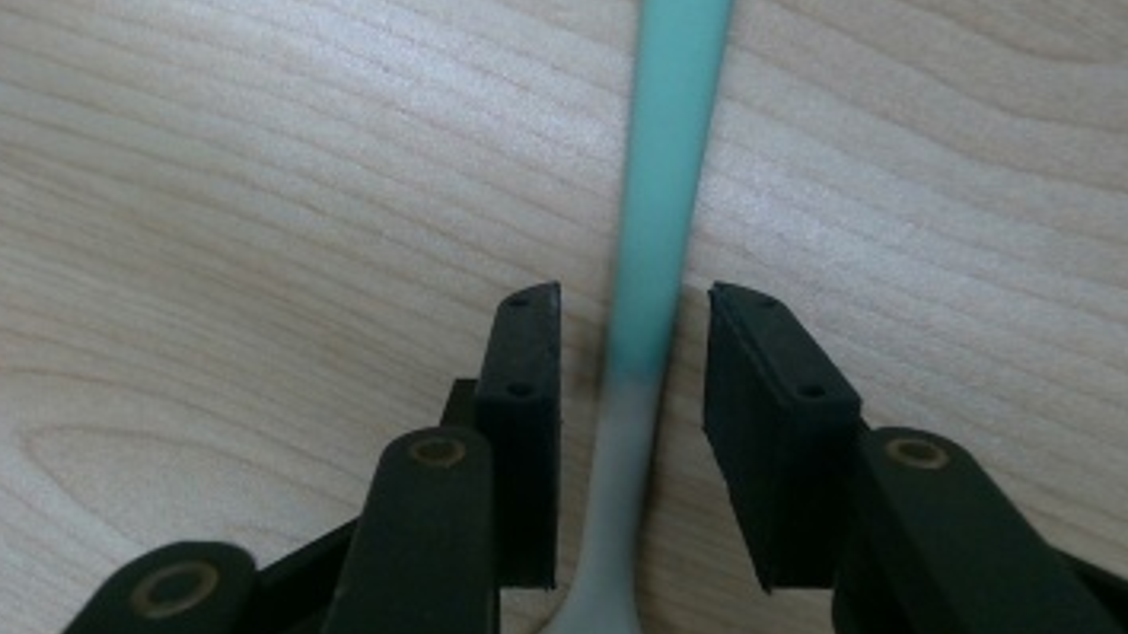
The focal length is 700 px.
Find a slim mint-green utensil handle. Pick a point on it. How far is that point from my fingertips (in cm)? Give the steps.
Where the fingertips would meet: pixel (633, 336), depth ≈ 11.2 cm
Slim mint-green utensil handle: pixel (667, 192), depth ≈ 11.1 cm
Ahead = object depth − fingertip depth = 11.1 − 11.2 = -0.1 cm
Right of the fingertips ≈ 0.5 cm
Down from the fingertips ≈ -2.3 cm
Distance = √(ahead² + right² + down²) = √((-0.1)² + 0.5² + (-2.3)²) = 2.4 cm
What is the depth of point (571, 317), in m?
0.12
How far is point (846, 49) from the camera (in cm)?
11.2
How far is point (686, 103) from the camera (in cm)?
11.0
